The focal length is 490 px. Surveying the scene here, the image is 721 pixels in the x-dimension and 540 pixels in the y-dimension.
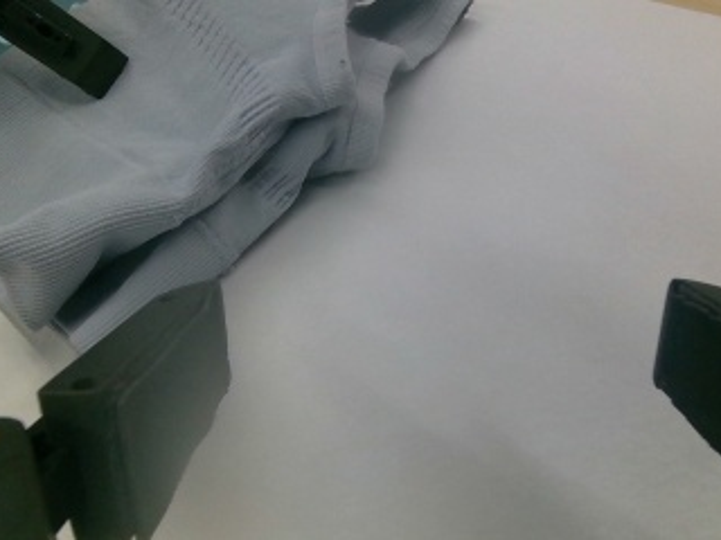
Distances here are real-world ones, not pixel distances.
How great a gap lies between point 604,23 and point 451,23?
10.5 cm

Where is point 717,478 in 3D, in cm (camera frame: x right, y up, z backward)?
(9.6, -5.6, -12.4)

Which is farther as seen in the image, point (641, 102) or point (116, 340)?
point (641, 102)

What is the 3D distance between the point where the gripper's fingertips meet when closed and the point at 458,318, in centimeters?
5.7

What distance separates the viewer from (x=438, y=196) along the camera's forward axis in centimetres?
20.8

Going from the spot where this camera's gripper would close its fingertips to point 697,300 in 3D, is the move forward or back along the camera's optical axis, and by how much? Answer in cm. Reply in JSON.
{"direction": "back", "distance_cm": 3.1}

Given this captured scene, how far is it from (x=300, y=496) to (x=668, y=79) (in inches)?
11.04

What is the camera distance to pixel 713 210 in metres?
0.189

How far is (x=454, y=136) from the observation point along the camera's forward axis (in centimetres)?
23.6

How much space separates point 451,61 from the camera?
28.7cm

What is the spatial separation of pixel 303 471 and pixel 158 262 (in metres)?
0.090

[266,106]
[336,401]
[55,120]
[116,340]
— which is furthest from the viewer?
[55,120]

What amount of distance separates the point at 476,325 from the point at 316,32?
12.7 centimetres

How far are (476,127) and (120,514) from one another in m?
0.223

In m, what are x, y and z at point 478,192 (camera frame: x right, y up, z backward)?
(0.051, 0.033, -0.207)

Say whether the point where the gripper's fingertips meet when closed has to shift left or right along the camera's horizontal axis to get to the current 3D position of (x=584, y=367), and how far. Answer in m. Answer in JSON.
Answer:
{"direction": "right", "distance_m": 0.053}

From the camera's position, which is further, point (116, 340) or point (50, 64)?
point (50, 64)

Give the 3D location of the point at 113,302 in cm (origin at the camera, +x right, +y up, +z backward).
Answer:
(-8.2, -1.1, -17.0)

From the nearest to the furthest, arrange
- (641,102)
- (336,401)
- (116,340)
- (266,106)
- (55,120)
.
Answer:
(116,340)
(336,401)
(266,106)
(55,120)
(641,102)

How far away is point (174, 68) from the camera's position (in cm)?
20.2

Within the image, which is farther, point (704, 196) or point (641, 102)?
point (641, 102)

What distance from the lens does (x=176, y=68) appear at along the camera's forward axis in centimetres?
20.2

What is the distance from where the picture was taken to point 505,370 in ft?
0.496

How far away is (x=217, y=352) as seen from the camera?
0.089 m

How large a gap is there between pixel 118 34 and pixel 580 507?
0.803ft

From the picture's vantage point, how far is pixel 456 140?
234 mm

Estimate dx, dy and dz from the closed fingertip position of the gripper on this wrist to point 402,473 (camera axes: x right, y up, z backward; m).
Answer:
(-0.005, -0.049, -0.022)
